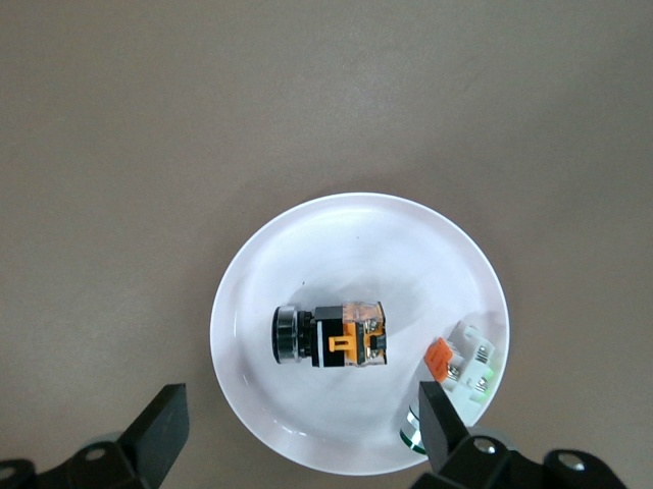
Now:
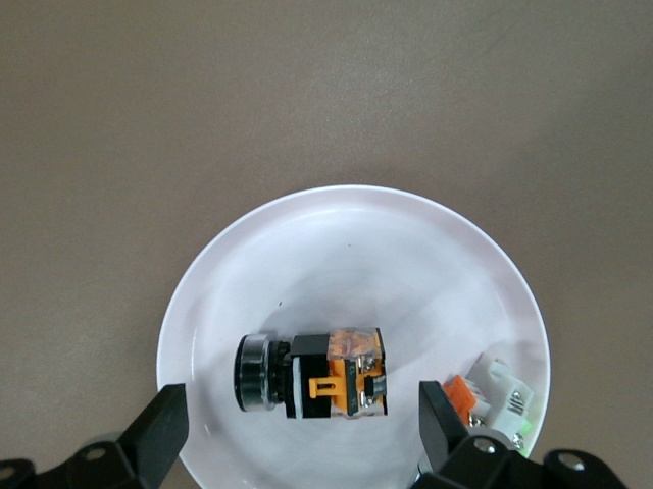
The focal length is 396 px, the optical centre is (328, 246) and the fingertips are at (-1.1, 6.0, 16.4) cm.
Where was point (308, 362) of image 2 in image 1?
[328, 325]
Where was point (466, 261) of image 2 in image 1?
[448, 251]
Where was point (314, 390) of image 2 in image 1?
[333, 346]
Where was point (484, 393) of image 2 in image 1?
[459, 350]
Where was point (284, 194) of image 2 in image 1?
[307, 199]
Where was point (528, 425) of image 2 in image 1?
[491, 372]
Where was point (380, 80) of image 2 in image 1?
[381, 109]
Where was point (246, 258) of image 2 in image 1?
[276, 249]
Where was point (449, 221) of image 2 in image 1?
[434, 220]
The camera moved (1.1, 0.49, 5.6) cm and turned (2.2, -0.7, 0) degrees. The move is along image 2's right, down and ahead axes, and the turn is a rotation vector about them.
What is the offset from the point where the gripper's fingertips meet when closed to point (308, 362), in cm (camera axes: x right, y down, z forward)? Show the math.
Same point in image 1: (328, 325)
Lens distortion: small
Corrected for the turn = (328, 325) rotated by (-2.2, 0.7, 0) degrees = (333, 341)
Disparity in x = 333 - 308 = 25 px
Pixels from centre = 333 - 328 = 5 px
Depth = (focal length * move right - pixels from centre * move ahead) / disparity = (396 * 1.1 - 5 * 5.6) / 25 = (435.6 - 28) / 25 = 407.6 / 25 = 16.3 cm
Right of the camera = (x - centre x) * depth / focal length = (308 - 328) * 16.3 / 396 = -0.8 cm
Down from the camera = (y - centre y) * depth / focal length = (362 - 246) * 16.3 / 396 = 4.8 cm
Offset = (right, down, depth) - fingertips = (-0.8, 4.8, 16.3) - (-1.1, 6.0, 16.4) = (0.3, -1.2, -0.1) cm
Would closing now pinch that exact spot? maybe
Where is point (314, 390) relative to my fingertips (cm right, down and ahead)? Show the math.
Same point in image 1: (333, 346)
Lens distortion: small
Corrected for the turn = (333, 346) rotated by (-2.2, 0.7, 0) degrees = (338, 362)
Disparity in y = 362 - 390 = -28 px
Pixels from centre = 362 - 246 = 116 px
Depth = (focal length * move down - pixels from centre * move ahead) / disparity = (396 * 0.49 - 116 * 5.6) / (-28) = (194.04 - 649.6) / (-28) = -455.56 / (-28) = 16.3 cm
Right of the camera = (x - centre x) * depth / focal length = (314 - 328) * 16.3 / 396 = -0.6 cm
Down from the camera = (y - centre y) * depth / focal length = (390 - 246) * 16.3 / 396 = 5.9 cm
Offset = (right, down, depth) - fingertips = (-0.6, 5.9, 16.3) - (-1.1, 6.0, 16.4) = (0.5, -0.1, -0.1) cm
Would closing now pinch that exact spot? yes
